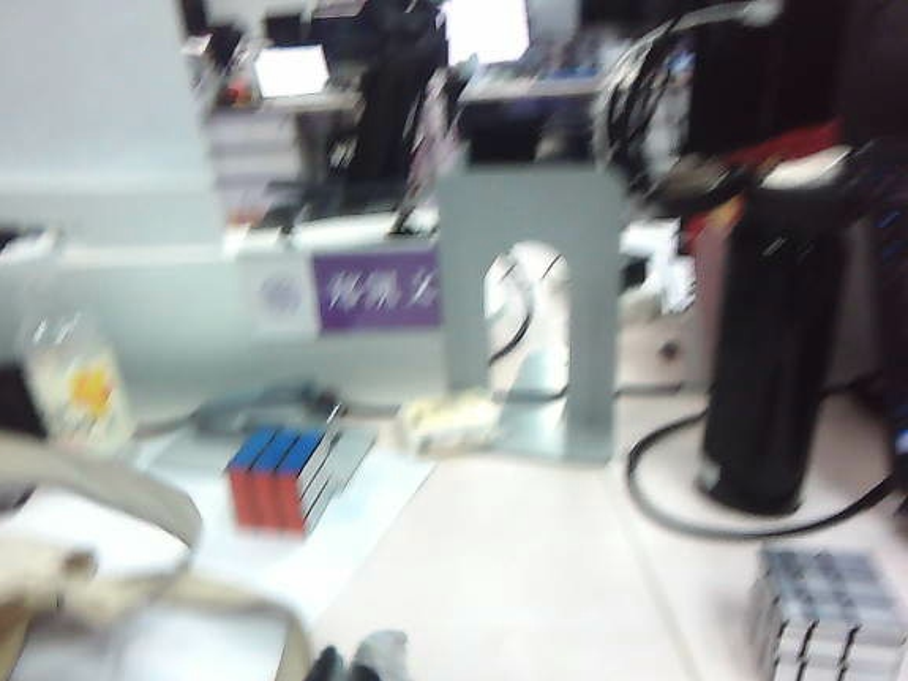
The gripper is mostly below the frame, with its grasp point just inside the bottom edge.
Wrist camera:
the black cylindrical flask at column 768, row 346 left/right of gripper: right
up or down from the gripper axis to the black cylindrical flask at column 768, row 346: down
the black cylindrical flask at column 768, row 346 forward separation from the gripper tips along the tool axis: 35.3cm
